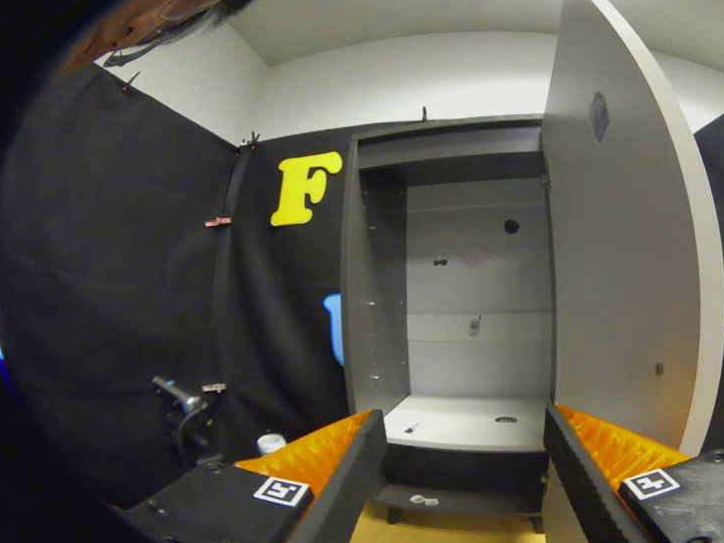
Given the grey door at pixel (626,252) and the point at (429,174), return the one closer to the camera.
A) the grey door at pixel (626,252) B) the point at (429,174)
A)
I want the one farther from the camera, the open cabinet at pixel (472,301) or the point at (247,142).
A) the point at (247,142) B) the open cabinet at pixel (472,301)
A)
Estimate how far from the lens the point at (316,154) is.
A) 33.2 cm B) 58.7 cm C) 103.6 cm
C)
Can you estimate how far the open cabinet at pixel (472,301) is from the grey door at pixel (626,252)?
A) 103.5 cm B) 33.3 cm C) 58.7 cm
C)
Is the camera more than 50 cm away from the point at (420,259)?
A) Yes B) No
A)
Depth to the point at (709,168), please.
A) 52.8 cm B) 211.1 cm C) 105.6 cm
A)
